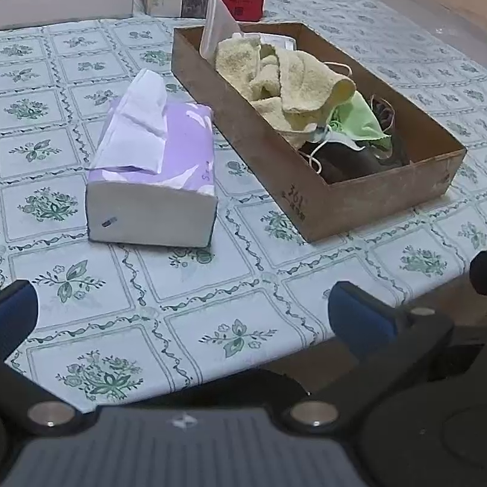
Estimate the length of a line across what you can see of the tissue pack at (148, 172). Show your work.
Actual span ≈ 9.1 cm
Edges: (89, 169), (213, 176)
Span in the image = √((213 − 89)² + (176 − 169)²) = 124 px
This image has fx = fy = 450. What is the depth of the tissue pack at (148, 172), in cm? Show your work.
Distance = focal length × actual span ÷ span in the image = 450 × 9.1 ÷ 124 = 33.0 cm
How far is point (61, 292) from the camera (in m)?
0.315
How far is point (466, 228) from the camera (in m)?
0.401
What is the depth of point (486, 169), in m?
0.491
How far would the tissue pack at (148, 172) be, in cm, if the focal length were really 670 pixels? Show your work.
Distance = focal length × actual span ÷ span in the image = 670 × 9.1 ÷ 124 = 49.2 cm
